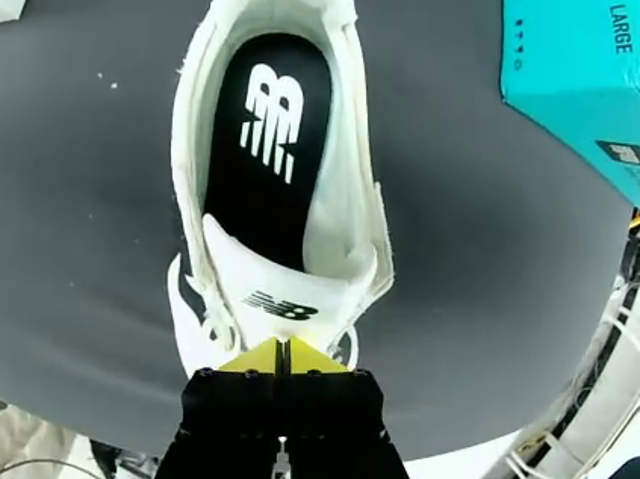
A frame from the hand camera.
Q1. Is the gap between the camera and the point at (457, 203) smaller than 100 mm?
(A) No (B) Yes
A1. (A)

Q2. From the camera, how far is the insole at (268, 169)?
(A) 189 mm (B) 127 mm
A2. (A)

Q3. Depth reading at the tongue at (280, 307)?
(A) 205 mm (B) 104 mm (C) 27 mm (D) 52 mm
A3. (B)

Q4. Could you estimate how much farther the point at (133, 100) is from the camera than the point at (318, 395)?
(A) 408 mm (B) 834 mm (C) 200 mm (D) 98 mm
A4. (D)

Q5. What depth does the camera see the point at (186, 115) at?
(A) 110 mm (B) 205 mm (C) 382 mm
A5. (A)

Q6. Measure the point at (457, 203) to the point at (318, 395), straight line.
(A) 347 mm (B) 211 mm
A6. (B)

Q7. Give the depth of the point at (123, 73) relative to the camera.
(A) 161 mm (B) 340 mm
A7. (A)

